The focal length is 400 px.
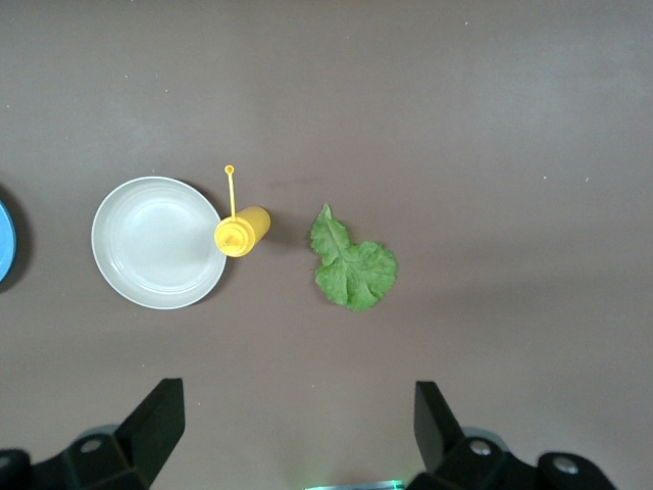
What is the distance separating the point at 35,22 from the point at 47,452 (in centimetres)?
67.3

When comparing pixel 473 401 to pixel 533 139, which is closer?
pixel 533 139

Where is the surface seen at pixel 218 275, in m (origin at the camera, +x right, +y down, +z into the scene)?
(-0.163, 0.042, 0.586)

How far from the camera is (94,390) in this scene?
2.113 feet

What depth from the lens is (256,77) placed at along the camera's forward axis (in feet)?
1.81

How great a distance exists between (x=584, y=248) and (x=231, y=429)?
63.8 centimetres

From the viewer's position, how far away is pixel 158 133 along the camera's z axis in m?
0.57

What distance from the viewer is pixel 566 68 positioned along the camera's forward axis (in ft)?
1.81

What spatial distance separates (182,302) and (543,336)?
57.2 centimetres

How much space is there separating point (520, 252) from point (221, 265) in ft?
1.49

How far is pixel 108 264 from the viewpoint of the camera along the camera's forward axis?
0.59m

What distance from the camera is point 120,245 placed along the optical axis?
23.20 inches

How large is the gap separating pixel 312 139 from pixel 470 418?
20.58 inches

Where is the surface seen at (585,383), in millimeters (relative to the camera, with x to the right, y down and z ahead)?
(425, 227, 649)

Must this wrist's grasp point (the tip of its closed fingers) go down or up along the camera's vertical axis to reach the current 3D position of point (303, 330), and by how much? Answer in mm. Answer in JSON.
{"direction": "down", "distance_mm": 73}

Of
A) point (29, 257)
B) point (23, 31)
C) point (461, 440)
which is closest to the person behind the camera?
point (461, 440)

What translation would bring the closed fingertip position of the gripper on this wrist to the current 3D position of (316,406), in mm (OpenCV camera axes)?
(-9, 206, 490)

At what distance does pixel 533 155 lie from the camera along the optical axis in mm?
575

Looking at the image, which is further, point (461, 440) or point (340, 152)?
point (340, 152)

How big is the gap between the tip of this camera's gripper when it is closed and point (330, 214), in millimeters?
437

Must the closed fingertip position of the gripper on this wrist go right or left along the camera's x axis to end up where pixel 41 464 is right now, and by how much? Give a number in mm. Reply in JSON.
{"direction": "left", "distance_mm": 68}

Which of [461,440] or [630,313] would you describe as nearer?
[461,440]

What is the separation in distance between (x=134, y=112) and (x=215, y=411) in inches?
19.07

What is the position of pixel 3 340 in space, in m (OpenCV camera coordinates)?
(-0.520, 0.150, 0.625)

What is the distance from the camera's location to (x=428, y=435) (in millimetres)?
127

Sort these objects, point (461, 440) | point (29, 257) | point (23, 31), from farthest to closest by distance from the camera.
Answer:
1. point (29, 257)
2. point (23, 31)
3. point (461, 440)

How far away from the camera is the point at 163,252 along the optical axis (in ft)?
1.95
